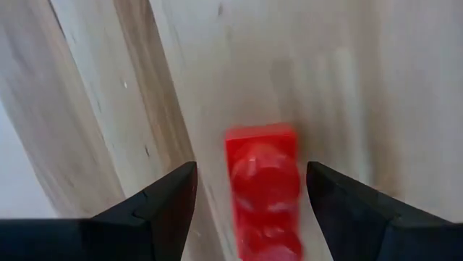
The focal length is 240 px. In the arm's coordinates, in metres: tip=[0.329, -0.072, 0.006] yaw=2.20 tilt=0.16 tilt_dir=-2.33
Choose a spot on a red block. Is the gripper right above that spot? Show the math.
Red block: pixel (262, 190)
Where the gripper would land: (254, 173)
Gap right in the image ≈ 0.003 m
Gap up in the image ≈ -0.005 m
Image right, in the arm's axes = (cos(yaw), sin(yaw)) = (cos(2.20), sin(2.20)) = (-0.589, 0.808)
Image up, in the arm's axes = (-sin(yaw), cos(yaw)) = (-0.808, -0.589)
Move = gap right * image right + gap up * image up = 0.003 * (-0.589, 0.808) + (-0.005) * (-0.808, -0.589) = (0.002, 0.005) m
Goal = tip + move = (0.329, -0.072) + (0.002, 0.005) = (0.331, -0.067) m
Distance to move = sqrt(0.002^2 + 0.005^2) = 0.005 m
Lined up (within 0.02 m)? 0.005 < 0.02, so yes
